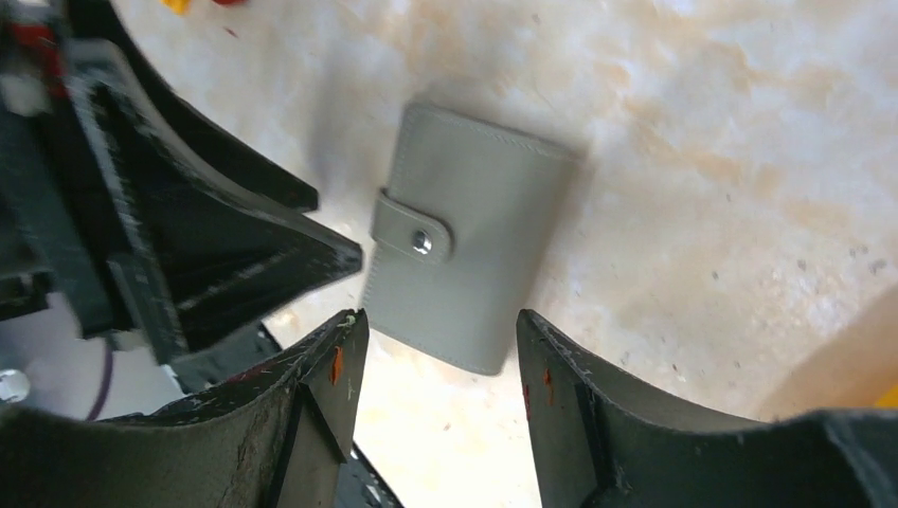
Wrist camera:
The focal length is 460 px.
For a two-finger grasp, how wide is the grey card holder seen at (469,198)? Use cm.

About 7.3 cm.

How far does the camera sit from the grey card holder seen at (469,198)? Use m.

About 0.183 m.

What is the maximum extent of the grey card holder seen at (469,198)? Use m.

About 0.104 m.

